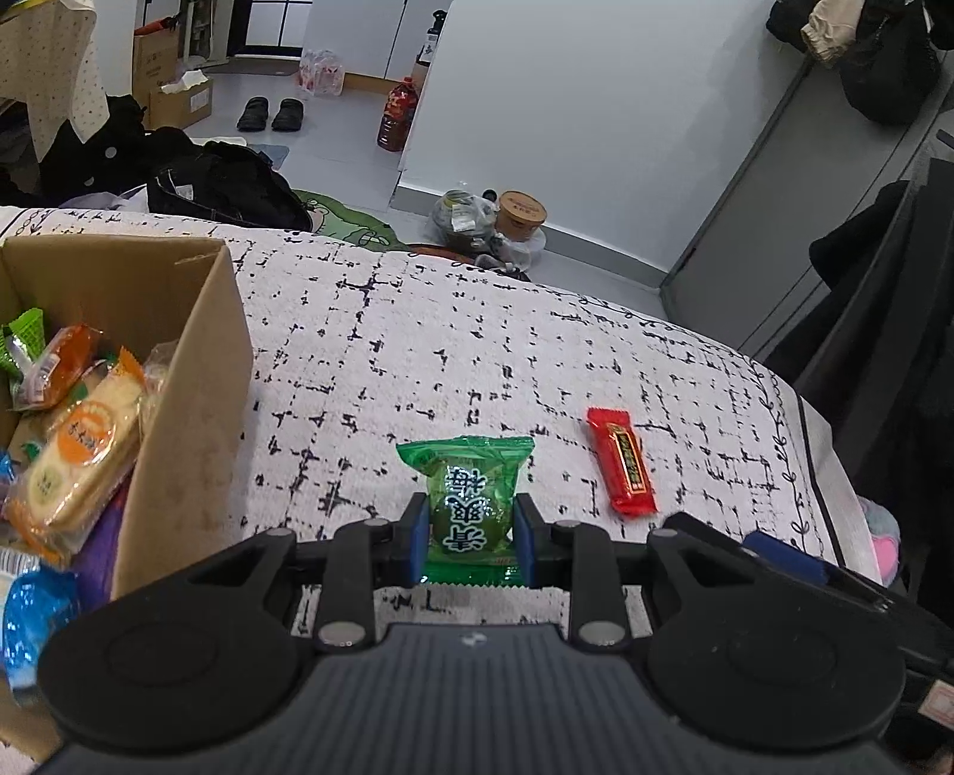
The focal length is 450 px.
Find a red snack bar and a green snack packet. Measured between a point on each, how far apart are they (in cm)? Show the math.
Red snack bar: pixel (618, 448), depth ~ 25.1 cm
Green snack packet: pixel (471, 472), depth ~ 14.6 cm
Difference across the image ~ 8.6 cm
Depth difference = 25.1 - 14.6 = 10.5 cm
Straight-line distance = sqrt(difference across the image**2 + depth difference**2) = sqrt(8.6**2 + 10.5**2) = 13.6 cm
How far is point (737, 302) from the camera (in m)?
1.031
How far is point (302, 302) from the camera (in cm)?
27.8
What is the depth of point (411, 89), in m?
1.290
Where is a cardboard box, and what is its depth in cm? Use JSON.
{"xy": [147, 291], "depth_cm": 16.8}
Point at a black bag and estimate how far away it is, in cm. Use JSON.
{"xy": [230, 184], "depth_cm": 78.6}
